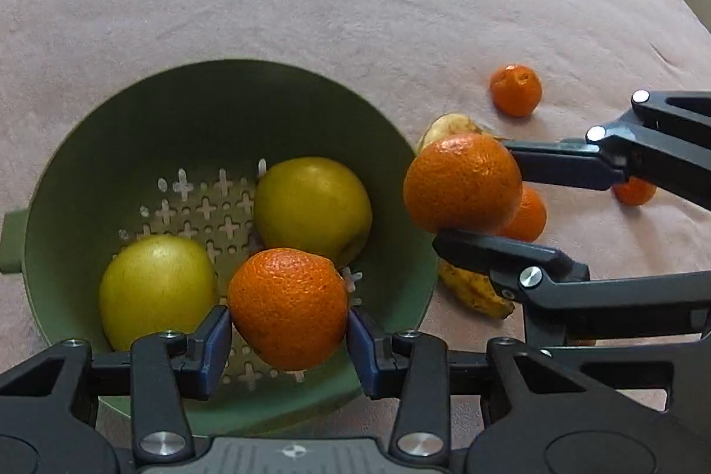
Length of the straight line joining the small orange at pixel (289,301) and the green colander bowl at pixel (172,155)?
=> As the crow flies, the small orange at pixel (289,301) to the green colander bowl at pixel (172,155) is 6.4 in.
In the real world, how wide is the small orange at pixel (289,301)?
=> Width-wise, the small orange at pixel (289,301) comes in at 1.6 in.
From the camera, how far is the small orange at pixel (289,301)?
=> The camera sees the small orange at pixel (289,301) at a depth of 5.6 in.
